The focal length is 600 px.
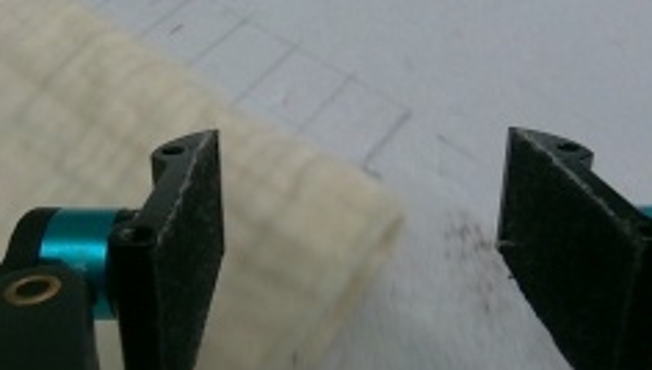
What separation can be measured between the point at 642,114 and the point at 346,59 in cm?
8.5

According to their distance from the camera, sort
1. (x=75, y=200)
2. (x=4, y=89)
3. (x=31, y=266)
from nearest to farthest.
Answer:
(x=31, y=266) < (x=75, y=200) < (x=4, y=89)

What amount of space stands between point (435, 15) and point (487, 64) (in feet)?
0.081

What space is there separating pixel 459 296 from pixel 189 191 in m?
0.076

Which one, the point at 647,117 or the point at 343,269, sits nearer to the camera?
the point at 343,269

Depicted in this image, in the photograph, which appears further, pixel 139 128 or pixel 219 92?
pixel 219 92

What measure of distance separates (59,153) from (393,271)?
83mm

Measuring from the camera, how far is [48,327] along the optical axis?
6.0 centimetres

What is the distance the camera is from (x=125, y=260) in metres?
0.070

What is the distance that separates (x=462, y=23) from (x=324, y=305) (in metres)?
0.104

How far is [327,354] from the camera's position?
0.419 feet

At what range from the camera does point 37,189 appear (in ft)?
0.433

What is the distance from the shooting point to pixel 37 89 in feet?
0.498

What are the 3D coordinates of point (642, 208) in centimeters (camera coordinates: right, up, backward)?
(4.1, -0.3, -8.0)

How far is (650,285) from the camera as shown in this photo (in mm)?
71

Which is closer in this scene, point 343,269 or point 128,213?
point 128,213

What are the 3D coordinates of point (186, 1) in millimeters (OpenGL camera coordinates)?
(-44, 58, -184)

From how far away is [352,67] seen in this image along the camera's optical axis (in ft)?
0.570

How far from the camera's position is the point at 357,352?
0.129 meters

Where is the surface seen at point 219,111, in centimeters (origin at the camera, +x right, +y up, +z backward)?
(-2.6, 1.8, -14.4)

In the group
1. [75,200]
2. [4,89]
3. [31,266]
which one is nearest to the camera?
[31,266]

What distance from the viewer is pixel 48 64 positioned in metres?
0.154
